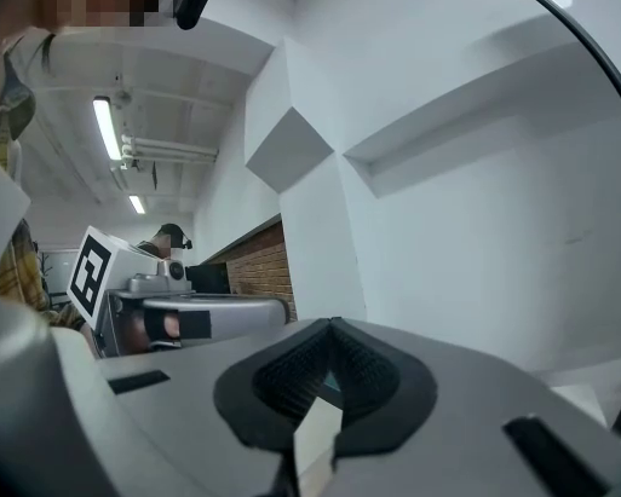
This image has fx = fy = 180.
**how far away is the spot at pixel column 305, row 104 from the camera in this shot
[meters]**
Measured from the camera, the spot at pixel column 305, row 104 is 0.47 m away.

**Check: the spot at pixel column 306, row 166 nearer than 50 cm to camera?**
No.

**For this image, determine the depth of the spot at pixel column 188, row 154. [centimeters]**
Measured from the camera, the spot at pixel column 188, row 154 is 203 cm away.

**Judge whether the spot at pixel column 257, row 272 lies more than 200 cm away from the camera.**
No.

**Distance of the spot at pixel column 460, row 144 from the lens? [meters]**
Seen from the camera, the spot at pixel column 460, row 144 lies at a depth of 0.36 m.

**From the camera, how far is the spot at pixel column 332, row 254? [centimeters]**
In this image, the depth of the spot at pixel column 332, row 254 is roughly 59 cm.

